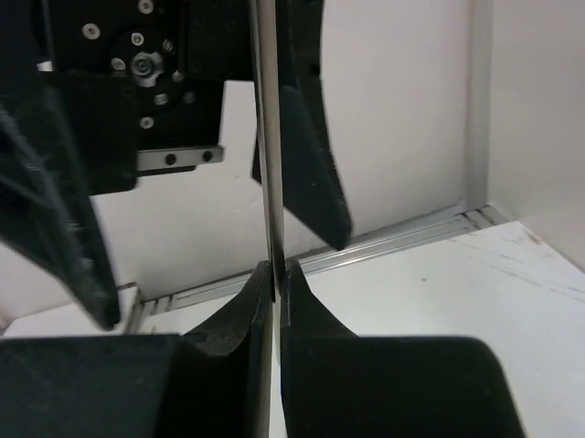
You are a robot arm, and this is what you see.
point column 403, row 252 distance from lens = 64.2 cm
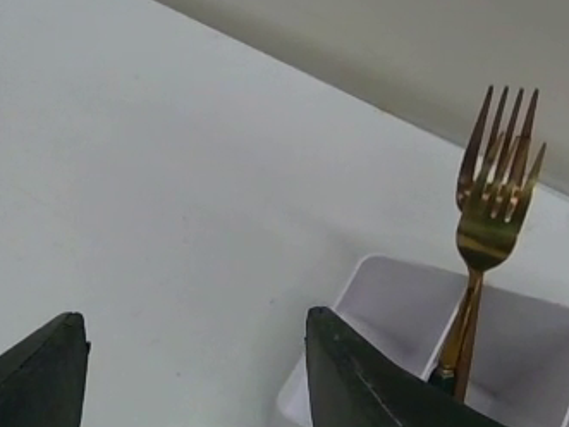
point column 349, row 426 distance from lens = 9.7 cm
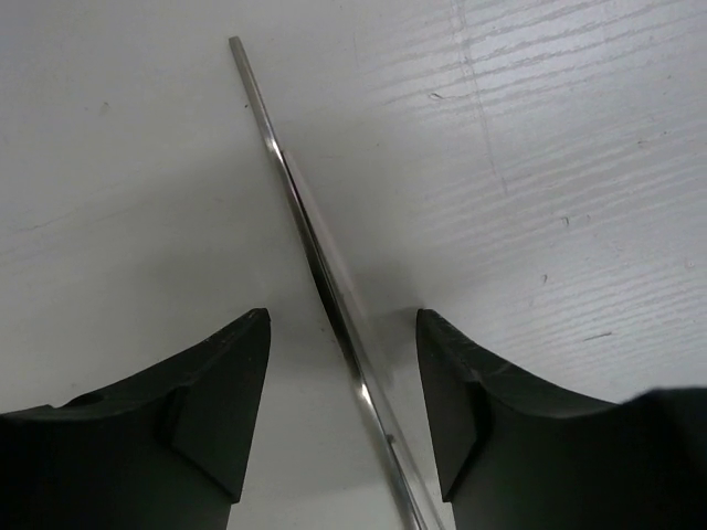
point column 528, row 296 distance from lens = 14.7 cm
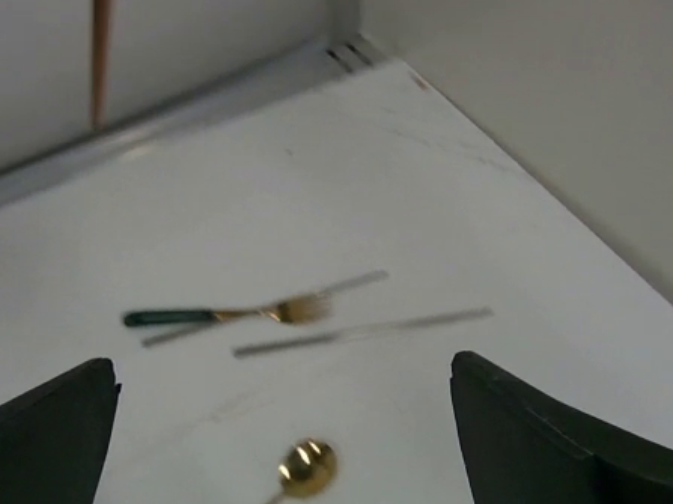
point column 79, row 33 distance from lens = 68.2 cm
